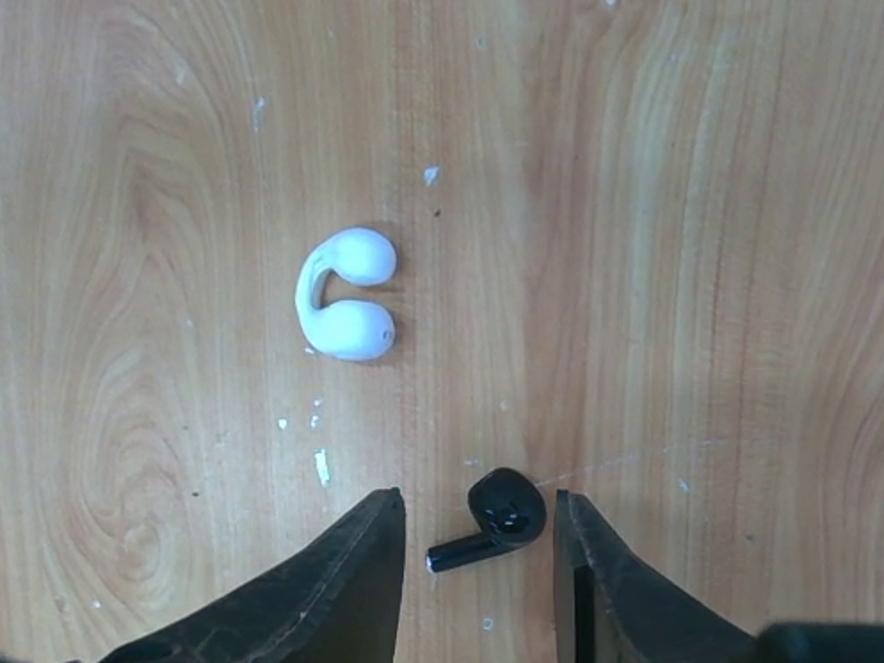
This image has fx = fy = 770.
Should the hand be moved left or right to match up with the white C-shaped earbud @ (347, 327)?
Left.
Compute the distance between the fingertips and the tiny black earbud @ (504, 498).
2.3 cm.
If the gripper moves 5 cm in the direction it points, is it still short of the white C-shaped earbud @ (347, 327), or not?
No.
